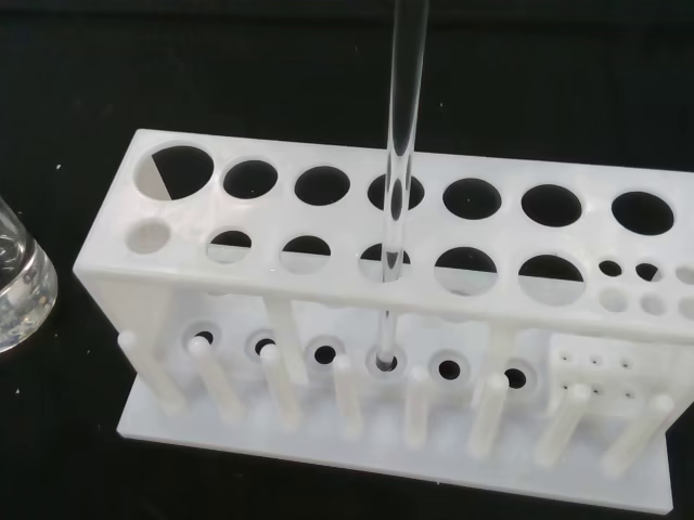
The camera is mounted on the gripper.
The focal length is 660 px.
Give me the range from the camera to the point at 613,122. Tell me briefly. The camera is separated from the point at 613,122 by 38.3 centimeters.
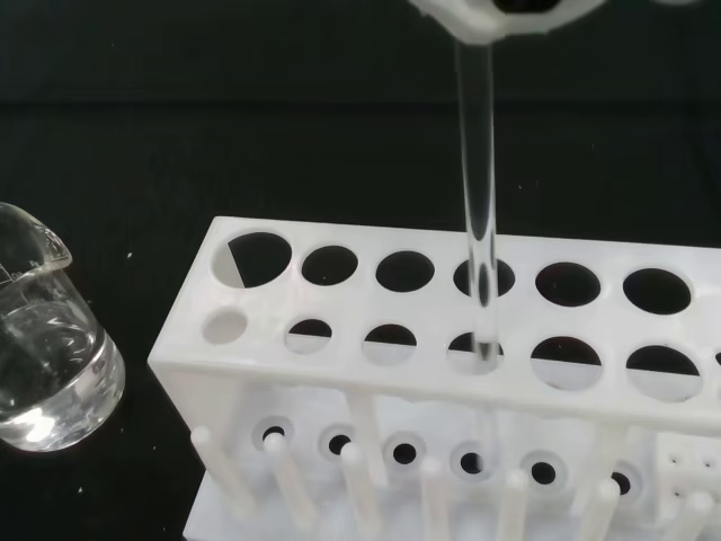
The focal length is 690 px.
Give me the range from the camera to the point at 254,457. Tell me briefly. The camera is separated from the point at 254,457 by 29.7 centimeters.
